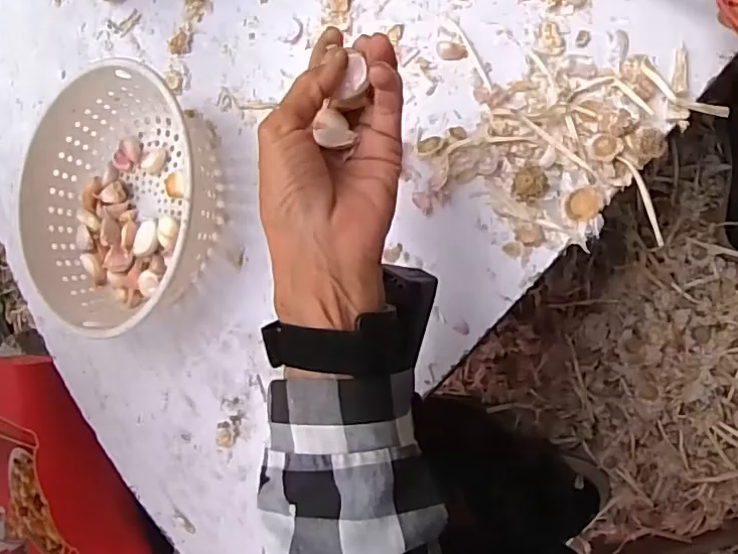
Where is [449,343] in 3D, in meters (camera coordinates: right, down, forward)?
(0.052, 0.045, 0.416)

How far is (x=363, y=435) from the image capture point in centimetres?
28.6

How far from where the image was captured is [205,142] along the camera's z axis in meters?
0.49

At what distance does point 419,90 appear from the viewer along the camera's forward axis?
43.5 centimetres

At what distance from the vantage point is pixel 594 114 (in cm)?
38.5

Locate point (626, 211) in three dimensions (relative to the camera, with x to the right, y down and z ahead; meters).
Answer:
(0.281, -0.068, 0.635)

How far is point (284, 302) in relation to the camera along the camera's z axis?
0.968ft

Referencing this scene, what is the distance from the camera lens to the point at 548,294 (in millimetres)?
652

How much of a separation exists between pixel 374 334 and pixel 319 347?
27 millimetres

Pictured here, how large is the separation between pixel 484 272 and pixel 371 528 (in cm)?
20.2

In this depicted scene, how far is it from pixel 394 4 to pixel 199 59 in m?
0.18

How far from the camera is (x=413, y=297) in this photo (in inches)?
13.02

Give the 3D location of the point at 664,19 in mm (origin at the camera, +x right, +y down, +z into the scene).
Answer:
(204, -180, 373)

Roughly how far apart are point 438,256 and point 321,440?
181 mm

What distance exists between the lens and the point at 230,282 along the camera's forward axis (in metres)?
0.48

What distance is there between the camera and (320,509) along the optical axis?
28.2 cm
